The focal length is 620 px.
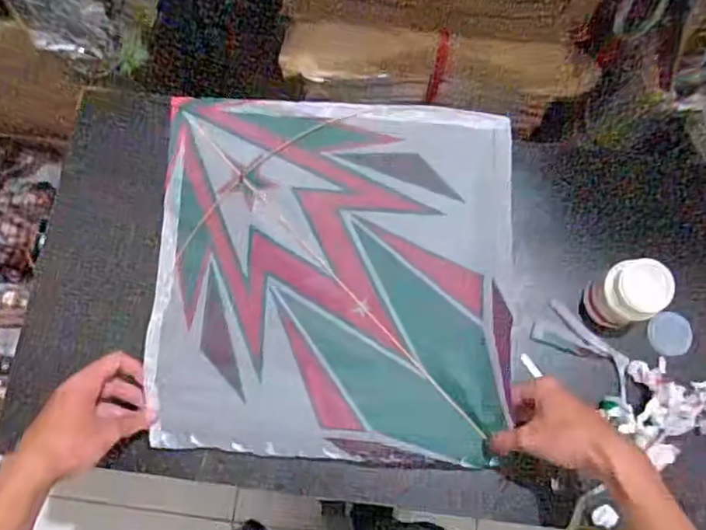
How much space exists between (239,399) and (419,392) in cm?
17.3

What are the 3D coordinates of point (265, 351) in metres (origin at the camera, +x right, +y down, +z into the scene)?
(-0.085, 0.083, 0.593)

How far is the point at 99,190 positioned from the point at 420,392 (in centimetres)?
61.6

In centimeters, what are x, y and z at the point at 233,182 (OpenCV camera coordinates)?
(-11.2, -7.7, 57.6)

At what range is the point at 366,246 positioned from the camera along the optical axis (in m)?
0.604

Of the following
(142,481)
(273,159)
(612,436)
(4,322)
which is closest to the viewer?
(612,436)

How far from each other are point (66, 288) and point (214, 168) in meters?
0.517

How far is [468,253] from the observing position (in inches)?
23.62

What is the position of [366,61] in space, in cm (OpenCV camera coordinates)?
(1.8, -27.8, 84.2)

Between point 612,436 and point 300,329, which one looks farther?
point 300,329

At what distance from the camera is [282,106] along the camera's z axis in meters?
0.590

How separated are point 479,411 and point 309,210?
0.251 meters

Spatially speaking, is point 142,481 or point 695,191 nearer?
point 695,191

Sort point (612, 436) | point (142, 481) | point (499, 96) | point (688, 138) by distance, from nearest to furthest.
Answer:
point (612, 436) → point (688, 138) → point (499, 96) → point (142, 481)

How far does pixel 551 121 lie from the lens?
33.20 inches

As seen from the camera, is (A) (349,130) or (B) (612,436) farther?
(A) (349,130)

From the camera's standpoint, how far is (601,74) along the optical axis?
0.774 meters

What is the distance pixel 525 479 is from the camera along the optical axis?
1.983 ft

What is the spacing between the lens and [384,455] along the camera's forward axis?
0.583 metres

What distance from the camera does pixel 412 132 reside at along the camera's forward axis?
591 mm

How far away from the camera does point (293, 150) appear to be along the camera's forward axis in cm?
58.2

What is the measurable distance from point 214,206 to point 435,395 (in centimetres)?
27.6

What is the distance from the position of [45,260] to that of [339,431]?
61.4 cm
